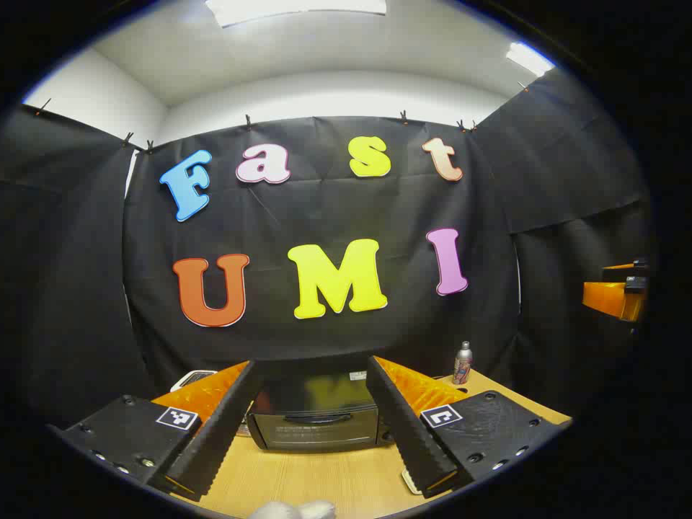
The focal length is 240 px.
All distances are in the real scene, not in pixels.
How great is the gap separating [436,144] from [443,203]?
38.0 centimetres

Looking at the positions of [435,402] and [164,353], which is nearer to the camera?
[435,402]

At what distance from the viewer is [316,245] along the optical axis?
815mm

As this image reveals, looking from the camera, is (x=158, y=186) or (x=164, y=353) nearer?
(x=164, y=353)

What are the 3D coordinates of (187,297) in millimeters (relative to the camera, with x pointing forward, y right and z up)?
(669, -558, -154)

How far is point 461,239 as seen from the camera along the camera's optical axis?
88.5 centimetres

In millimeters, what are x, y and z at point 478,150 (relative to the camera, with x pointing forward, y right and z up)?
(974, 754, 668)

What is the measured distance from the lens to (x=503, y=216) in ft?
3.011

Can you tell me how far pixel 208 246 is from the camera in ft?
2.403

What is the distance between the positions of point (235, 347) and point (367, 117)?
4.324 ft

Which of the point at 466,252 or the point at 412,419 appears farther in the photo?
the point at 466,252

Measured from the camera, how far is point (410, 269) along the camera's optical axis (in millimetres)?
853

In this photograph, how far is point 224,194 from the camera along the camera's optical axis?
0.783 meters

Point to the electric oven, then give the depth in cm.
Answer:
(316, 425), 33.4 cm

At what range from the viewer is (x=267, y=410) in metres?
0.359

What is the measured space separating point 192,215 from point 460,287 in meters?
1.120

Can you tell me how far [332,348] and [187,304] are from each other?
0.550 meters

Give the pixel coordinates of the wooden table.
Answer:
[316,479]

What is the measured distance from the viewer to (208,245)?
733mm
